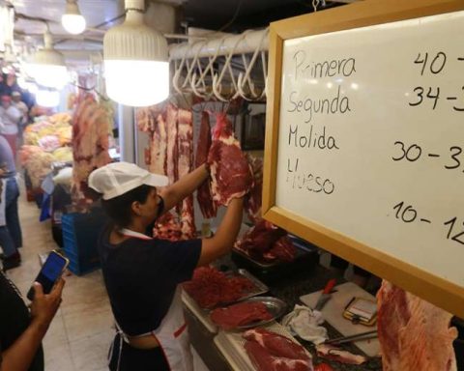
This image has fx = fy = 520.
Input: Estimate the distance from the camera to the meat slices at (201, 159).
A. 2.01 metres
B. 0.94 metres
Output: A
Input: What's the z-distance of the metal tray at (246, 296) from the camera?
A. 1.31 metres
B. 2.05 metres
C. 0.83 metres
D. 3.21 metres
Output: B
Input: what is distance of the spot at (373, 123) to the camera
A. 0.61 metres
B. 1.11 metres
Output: B
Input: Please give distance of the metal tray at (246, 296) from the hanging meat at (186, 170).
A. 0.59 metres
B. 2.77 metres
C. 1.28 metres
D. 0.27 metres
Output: A
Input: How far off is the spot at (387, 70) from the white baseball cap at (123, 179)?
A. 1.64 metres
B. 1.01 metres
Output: B
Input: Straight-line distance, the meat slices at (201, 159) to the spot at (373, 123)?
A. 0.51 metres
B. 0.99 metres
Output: B
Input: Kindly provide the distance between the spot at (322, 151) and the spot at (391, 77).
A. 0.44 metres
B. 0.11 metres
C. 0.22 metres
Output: C
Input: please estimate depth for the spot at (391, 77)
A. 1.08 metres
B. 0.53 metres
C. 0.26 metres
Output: A
